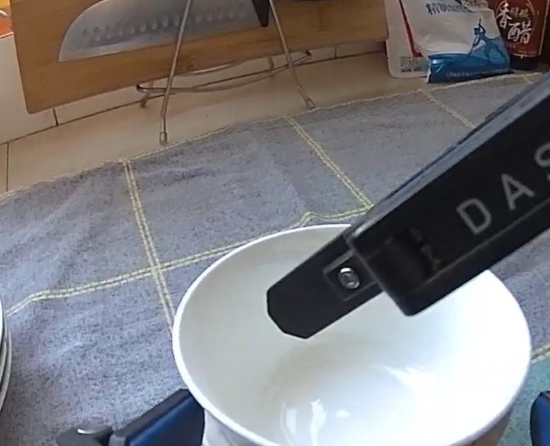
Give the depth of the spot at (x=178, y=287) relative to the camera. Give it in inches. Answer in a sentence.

Looking through the camera, the spot at (x=178, y=287) is about 12.6 inches away.

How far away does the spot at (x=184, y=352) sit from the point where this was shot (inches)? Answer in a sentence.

The spot at (x=184, y=352) lies at roughly 6.0 inches from the camera.

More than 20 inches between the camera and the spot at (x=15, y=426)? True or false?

false

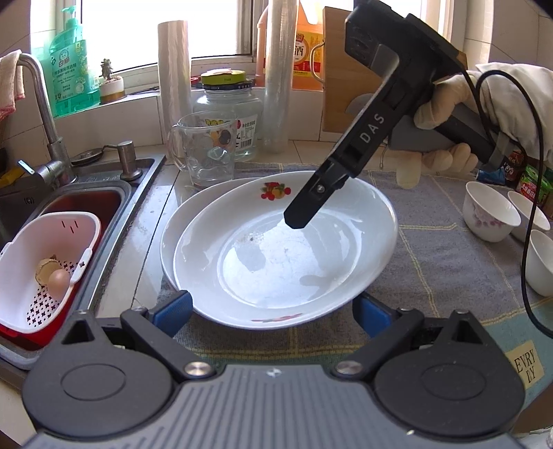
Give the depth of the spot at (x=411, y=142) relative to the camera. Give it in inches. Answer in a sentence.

Looking through the camera, the spot at (x=411, y=142) is about 7.0 inches away.

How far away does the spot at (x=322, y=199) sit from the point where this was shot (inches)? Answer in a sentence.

The spot at (x=322, y=199) lies at roughly 6.5 inches from the camera.

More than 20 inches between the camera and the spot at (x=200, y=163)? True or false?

false

